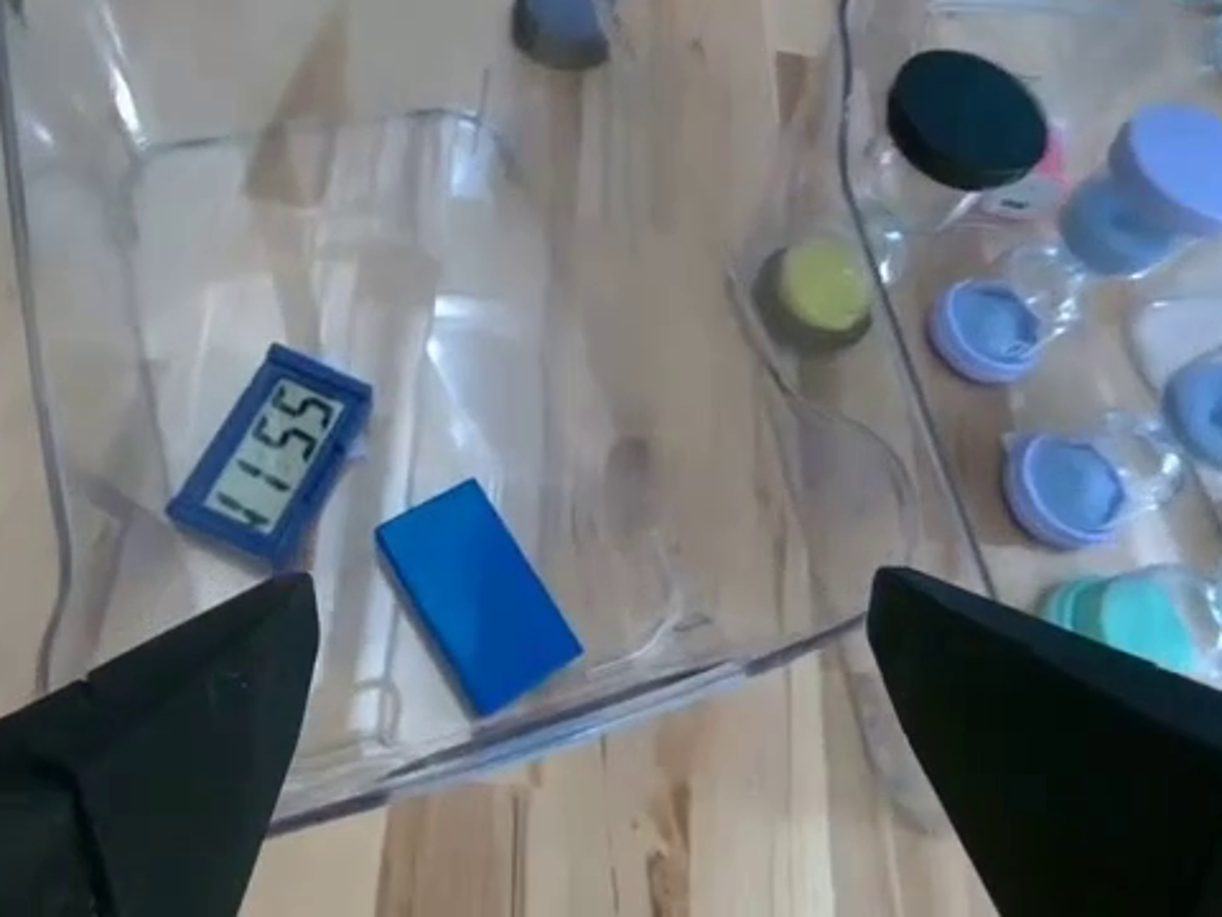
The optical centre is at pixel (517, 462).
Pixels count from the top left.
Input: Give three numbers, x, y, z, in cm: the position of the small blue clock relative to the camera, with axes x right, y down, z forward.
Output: (-7.8, -0.2, 24.2)
